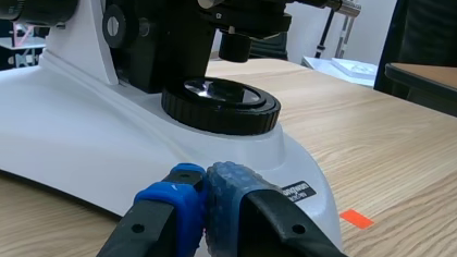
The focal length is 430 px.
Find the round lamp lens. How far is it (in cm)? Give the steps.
Position in the image: (222, 106)
Edges: (162, 95), (277, 117)
Apparent size = √((277 − 162)² + (117 − 95)²) = 117 px
Physical size ≈ 6.0 cm
Distance from the camera = focal length × physical size / apparent size = 430 × 6.0 / 117 = 22.1 cm
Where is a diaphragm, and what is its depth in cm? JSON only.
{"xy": [244, 14], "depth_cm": 19.8}
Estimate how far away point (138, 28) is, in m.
0.234
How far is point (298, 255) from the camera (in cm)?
8.4
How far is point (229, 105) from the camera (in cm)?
21.4
